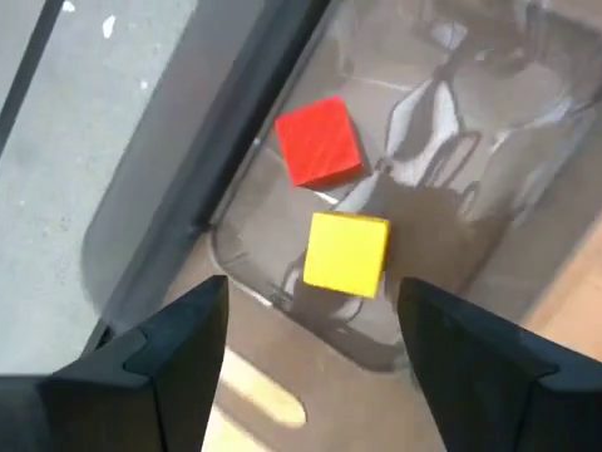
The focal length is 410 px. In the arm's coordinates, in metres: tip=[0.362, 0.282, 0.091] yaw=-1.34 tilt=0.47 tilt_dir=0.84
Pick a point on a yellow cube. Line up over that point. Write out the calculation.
Yellow cube: at (346, 255)
Where the gripper would land: (341, 282)
Offset right in the picture ≈ 0.002 m
Offset up in the picture ≈ 0.010 m
Picture right, in the arm's axes = (cos(yaw), sin(yaw)) = (cos(-1.34), sin(-1.34)) = (0.229, -0.973)
Picture up, in the arm's axes = (-sin(yaw), cos(yaw)) = (0.973, 0.229)
Move = offset right * picture right + offset up * picture up = 0.002 * (0.229, -0.973) + 0.010 * (0.973, 0.229) = (0.010, 0.000) m
Goal = tip + move = (0.362, 0.282) + (0.010, 0.000) = (0.372, 0.282) m
Distance to move = sqrt(0.010^2 + 0.000^2) = 0.010 m
Already lined up (within 0.02 m)? 0.010 < 0.02, so yes
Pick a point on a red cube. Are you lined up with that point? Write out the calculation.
Red cube: at (319, 142)
Where the gripper would land: (341, 282)
Offset right in the picture ≈ -0.008 m
Offset up in the picture ≈ 0.055 m
Picture right, in the arm's axes = (cos(yaw), sin(yaw)) = (cos(-1.34), sin(-1.34)) = (0.229, -0.973)
Picture up, in the arm's axes = (-sin(yaw), cos(yaw)) = (0.973, 0.229)
Move = offset right * picture right + offset up * picture up = -0.008 * (0.229, -0.973) + 0.055 * (0.973, 0.229) = (0.052, 0.020) m
Goal = tip + move = (0.362, 0.282) + (0.052, 0.020) = (0.414, 0.302) m
Distance to move = sqrt(0.052^2 + 0.020^2) = 0.056 m
Lined up (within 0.02 m)? 0.056 >= 0.02, so no
